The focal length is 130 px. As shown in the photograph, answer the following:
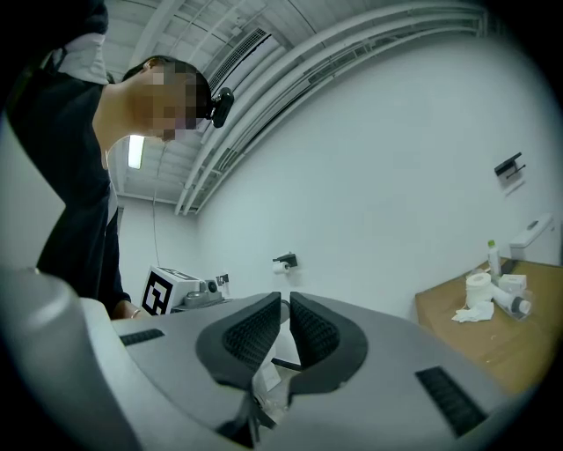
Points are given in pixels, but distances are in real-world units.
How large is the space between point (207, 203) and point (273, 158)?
1734 millimetres

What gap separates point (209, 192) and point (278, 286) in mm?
1948

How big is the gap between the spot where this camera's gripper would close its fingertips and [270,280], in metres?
1.155

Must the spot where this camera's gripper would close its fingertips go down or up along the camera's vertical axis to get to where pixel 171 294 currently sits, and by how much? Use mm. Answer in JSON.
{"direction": "down", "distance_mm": 25}

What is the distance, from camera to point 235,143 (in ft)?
4.847

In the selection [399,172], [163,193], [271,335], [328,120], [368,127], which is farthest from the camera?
[163,193]

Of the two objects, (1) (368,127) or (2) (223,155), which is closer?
(1) (368,127)

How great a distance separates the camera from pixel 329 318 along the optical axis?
6.4 centimetres

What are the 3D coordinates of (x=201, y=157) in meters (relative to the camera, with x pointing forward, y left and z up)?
(1.424, 1.031, 0.891)

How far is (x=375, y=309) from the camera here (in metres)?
0.633

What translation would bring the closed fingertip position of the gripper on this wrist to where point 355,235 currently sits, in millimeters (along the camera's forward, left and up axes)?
(659, -460, 1)

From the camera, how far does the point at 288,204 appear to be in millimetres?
1122

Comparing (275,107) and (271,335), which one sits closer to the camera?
(271,335)

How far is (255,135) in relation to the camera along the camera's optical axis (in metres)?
1.461

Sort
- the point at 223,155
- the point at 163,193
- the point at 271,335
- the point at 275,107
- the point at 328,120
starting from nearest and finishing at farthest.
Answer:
the point at 271,335 → the point at 328,120 → the point at 275,107 → the point at 223,155 → the point at 163,193

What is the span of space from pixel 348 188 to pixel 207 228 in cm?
231.0

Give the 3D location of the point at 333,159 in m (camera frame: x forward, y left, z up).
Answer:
(0.891, -0.378, 0.500)

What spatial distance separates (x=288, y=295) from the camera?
3.407 ft

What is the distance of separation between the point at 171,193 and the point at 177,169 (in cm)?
67.4

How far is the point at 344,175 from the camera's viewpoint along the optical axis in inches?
32.90

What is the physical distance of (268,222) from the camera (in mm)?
1249

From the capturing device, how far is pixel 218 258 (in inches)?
72.70

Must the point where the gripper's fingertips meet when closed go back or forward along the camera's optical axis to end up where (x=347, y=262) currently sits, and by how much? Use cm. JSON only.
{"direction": "forward", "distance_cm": 67.8}

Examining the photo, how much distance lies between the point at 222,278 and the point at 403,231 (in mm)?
1921

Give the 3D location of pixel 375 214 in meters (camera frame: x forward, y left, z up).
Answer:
(0.702, -0.553, 0.076)

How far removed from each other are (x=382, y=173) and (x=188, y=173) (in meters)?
2.683

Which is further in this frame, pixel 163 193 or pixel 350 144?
pixel 163 193
